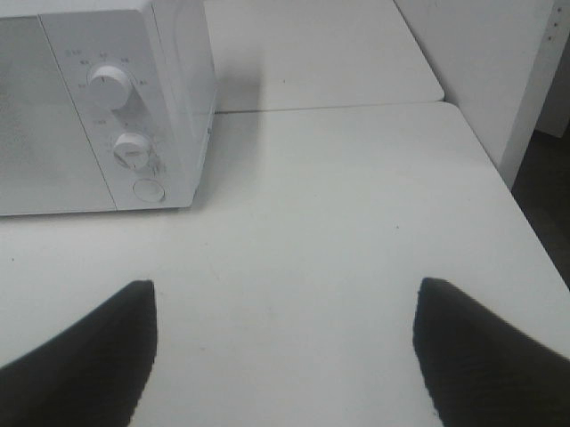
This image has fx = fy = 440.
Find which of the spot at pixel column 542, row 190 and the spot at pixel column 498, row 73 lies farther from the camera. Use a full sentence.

Of the spot at pixel column 542, row 190 and the spot at pixel column 498, row 73, the camera is farther from the spot at pixel column 542, row 190.

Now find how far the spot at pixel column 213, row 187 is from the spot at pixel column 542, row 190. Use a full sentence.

The spot at pixel column 213, row 187 lies at a distance from the spot at pixel column 542, row 190 of about 153.3 centimeters.

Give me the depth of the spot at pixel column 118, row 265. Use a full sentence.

The spot at pixel column 118, row 265 appears at a camera distance of 50.5 centimeters.

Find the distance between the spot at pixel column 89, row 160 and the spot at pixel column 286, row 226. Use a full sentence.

The straight-line distance between the spot at pixel column 89, row 160 and the spot at pixel column 286, row 226 is 23.5 centimeters.

